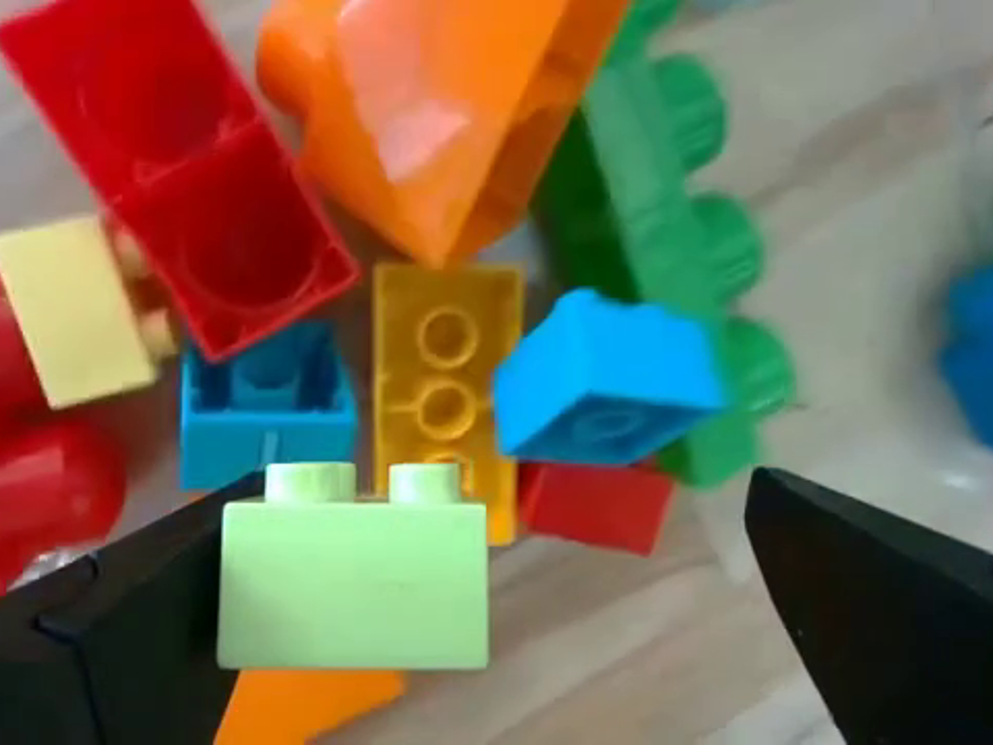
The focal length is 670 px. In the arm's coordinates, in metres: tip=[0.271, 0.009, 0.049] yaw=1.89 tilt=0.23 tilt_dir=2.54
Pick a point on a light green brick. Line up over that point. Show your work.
Light green brick: at (354, 586)
Spot straight below the gripper: (473, 430)
Error right in the image ~ -0.028 m
Error up in the image ~ 0.000 m
Image right, in the arm's axes = (cos(yaw), sin(yaw)) = (cos(1.89), sin(1.89)) = (-0.314, 0.949)
Image up, in the arm's axes = (-sin(yaw), cos(yaw)) = (-0.949, -0.314)
Move = error right * image right + error up * image up = -0.028 * (-0.314, 0.949) + 0.000 * (-0.949, -0.314) = (0.009, -0.027) m
Target = tip + move = (0.271, 0.009) + (0.009, -0.027) = (0.280, -0.018) m
Length of the move = sqrt(0.009**2 + (-0.027)**2) = 0.028 m
Lined up before the move (within 0.02 m)? 0.028 >= 0.02, so no
